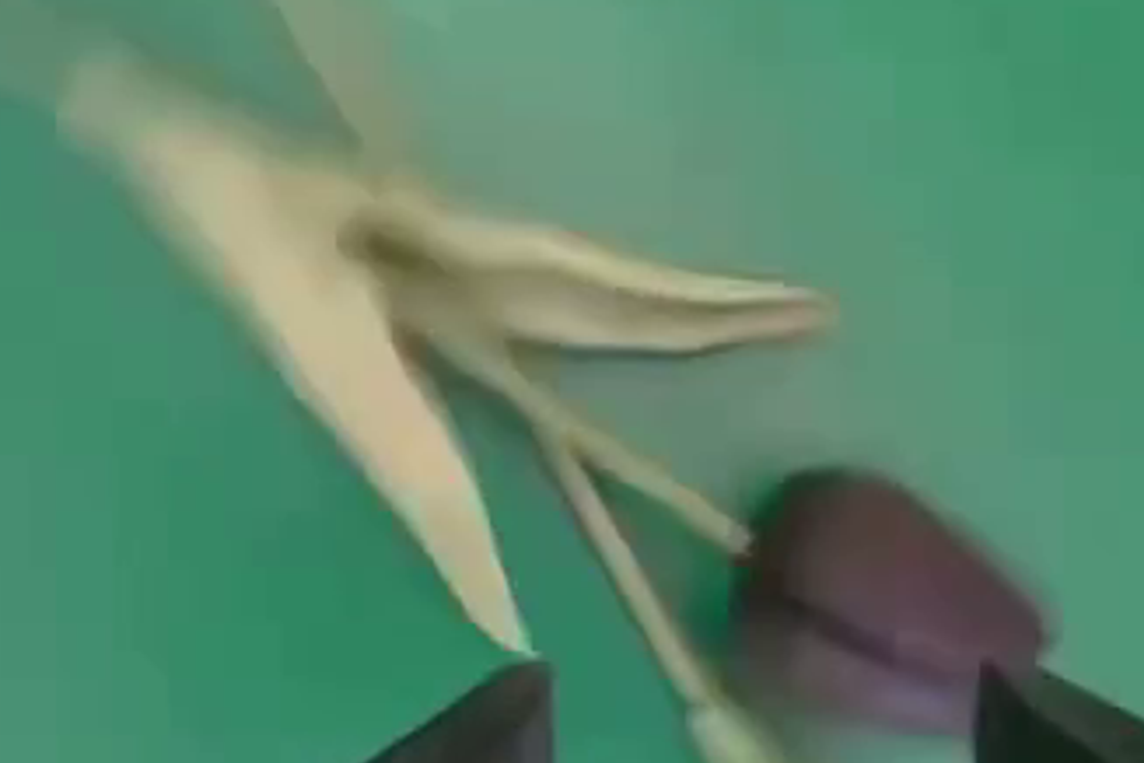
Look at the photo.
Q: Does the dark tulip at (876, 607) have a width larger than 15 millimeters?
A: yep
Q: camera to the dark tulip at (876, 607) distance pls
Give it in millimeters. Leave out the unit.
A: 179
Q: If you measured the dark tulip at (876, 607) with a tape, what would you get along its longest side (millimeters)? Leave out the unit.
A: 52
